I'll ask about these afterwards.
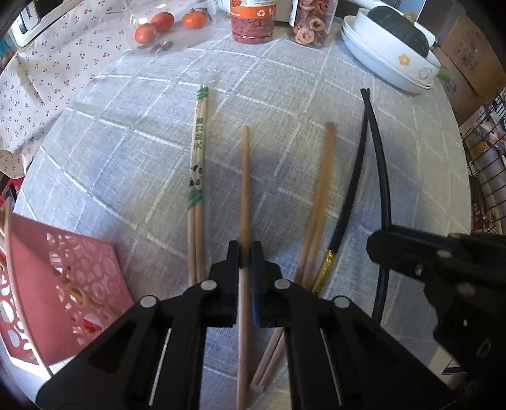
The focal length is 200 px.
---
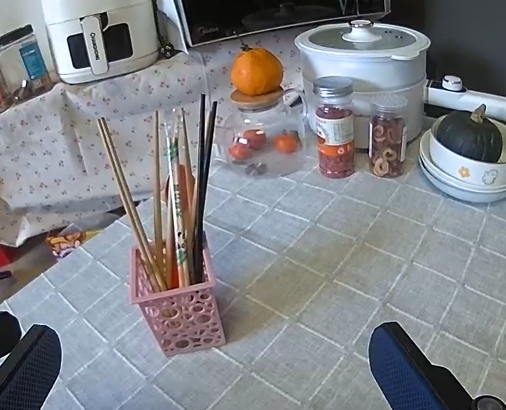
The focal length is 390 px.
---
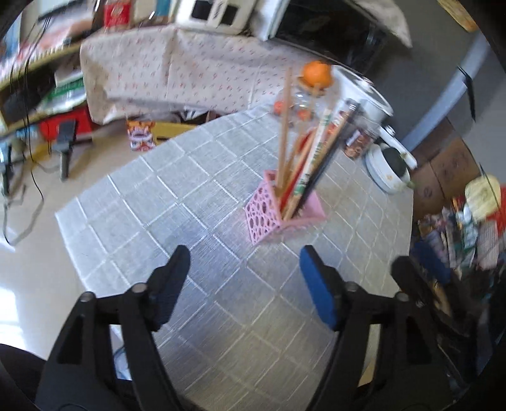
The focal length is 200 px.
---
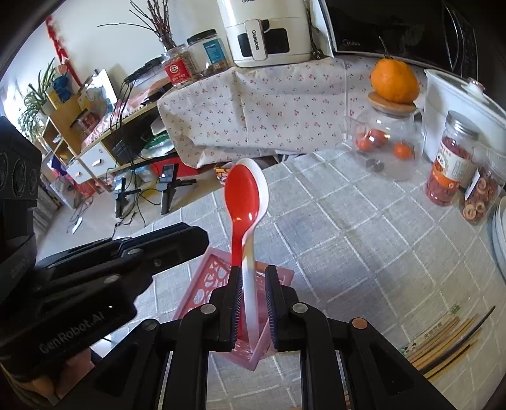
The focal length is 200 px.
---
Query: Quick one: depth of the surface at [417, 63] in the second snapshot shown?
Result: 536 mm
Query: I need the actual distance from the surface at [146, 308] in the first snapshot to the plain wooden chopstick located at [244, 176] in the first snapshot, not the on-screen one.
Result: 106 mm
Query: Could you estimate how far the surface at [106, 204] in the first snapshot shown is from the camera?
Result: 133 mm
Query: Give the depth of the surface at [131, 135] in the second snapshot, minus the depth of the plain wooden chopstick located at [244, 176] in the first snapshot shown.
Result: 645 mm
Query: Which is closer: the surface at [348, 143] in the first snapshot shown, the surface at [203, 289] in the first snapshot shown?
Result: The surface at [203, 289] in the first snapshot shown
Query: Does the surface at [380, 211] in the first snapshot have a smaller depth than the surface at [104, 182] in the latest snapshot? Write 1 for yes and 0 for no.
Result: 1
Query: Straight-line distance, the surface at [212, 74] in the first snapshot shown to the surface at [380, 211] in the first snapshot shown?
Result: 205 mm
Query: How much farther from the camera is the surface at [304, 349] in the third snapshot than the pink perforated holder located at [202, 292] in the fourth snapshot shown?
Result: 71 mm
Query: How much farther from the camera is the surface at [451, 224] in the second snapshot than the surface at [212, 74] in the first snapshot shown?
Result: 299 mm
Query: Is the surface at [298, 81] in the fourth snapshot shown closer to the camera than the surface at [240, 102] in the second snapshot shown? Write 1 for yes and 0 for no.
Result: 1
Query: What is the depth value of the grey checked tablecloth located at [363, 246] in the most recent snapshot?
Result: 221 mm
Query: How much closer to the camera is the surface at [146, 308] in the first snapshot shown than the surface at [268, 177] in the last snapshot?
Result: 280 mm
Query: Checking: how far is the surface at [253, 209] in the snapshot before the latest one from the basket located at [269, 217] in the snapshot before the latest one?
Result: 50 mm
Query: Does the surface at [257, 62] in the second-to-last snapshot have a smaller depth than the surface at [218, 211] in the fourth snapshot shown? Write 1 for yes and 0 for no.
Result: 0
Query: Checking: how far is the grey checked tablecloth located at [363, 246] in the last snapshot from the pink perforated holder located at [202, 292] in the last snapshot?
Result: 197 mm
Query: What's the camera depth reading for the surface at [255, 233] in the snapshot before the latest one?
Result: 278 mm
